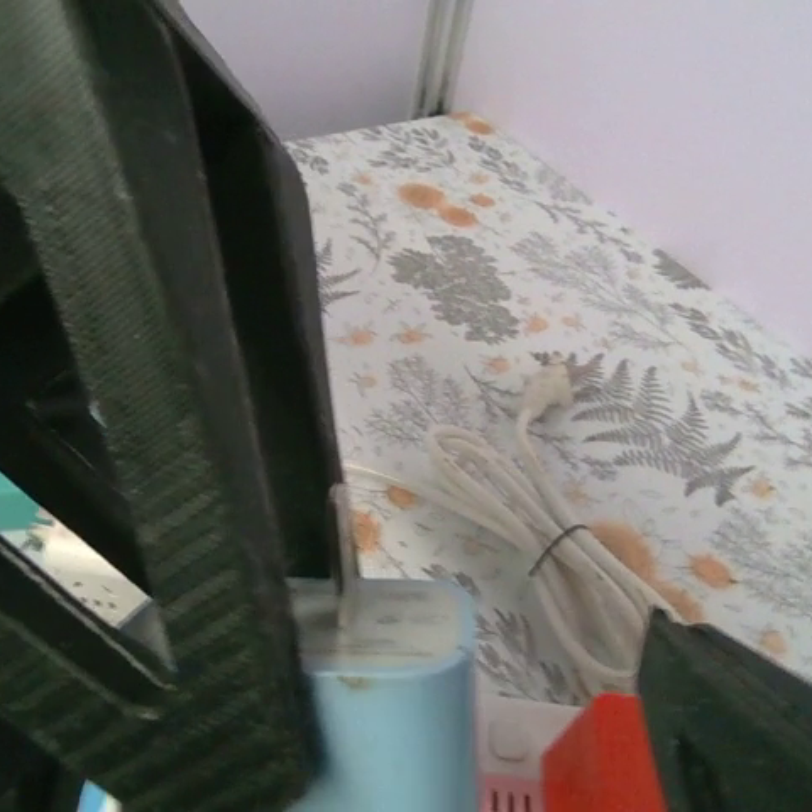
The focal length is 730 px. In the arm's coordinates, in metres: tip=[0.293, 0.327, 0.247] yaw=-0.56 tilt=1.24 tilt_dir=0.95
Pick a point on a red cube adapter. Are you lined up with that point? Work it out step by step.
Red cube adapter: at (599, 773)
Going straight down, the gripper lands at: (381, 670)
Error right in the image ≈ 0.091 m
Error up in the image ≈ 0.041 m (as if seen from straight overhead; perspective puts the point's pixel below the landing spot)
Image right, in the arm's axes = (cos(yaw), sin(yaw)) = (cos(-0.56), sin(-0.56)) = (0.847, -0.531)
Image up, in the arm's axes = (-sin(yaw), cos(yaw)) = (0.531, 0.847)
Move = error right * image right + error up * image up = 0.091 * (0.847, -0.531) + 0.041 * (0.531, 0.847) = (0.099, -0.014) m
Goal = tip + move = (0.293, 0.327) + (0.099, -0.014) = (0.392, 0.313) m
Distance to move = sqrt(0.099^2 + (-0.014)^2) = 0.100 m
Lined up (within 0.02 m)? 0.100 >= 0.02, so no
